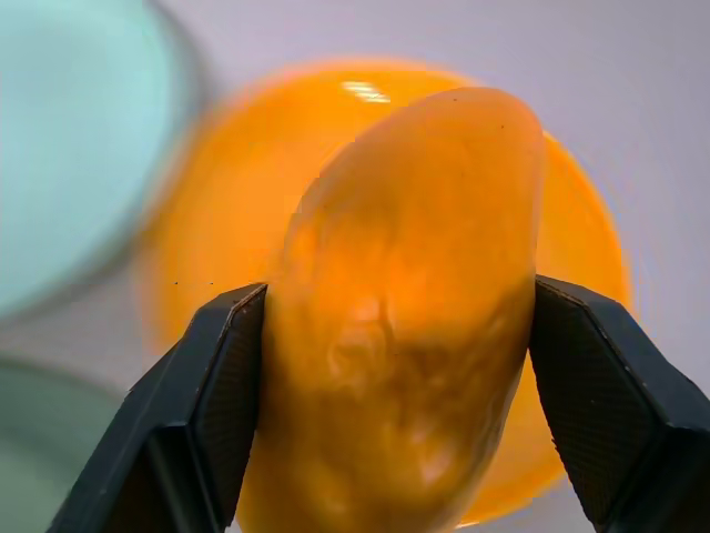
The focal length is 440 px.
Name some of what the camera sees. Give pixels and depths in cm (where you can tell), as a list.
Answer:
- yellow plate [576,200]
- mango [406,323]: 7.2 cm

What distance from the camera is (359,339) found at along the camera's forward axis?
0.072m

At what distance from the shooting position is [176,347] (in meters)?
0.069

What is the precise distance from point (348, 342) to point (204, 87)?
0.187m

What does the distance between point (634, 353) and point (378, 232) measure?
44 millimetres

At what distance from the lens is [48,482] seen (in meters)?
0.153

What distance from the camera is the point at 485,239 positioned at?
0.080m

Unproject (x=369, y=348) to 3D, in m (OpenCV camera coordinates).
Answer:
(0.003, 0.013, 0.072)

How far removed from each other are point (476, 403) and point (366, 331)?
2.4cm

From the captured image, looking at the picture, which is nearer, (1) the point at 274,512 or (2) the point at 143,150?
(1) the point at 274,512

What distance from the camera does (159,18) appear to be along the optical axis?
22.2 cm

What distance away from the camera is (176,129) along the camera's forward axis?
0.671 ft

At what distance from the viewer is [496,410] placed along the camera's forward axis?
0.080 m

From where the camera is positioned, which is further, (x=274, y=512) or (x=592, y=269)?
(x=592, y=269)

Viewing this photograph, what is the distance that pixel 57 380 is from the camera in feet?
0.542

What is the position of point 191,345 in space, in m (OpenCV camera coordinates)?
(-0.025, 0.012, 0.068)

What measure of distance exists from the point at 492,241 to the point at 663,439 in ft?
0.128
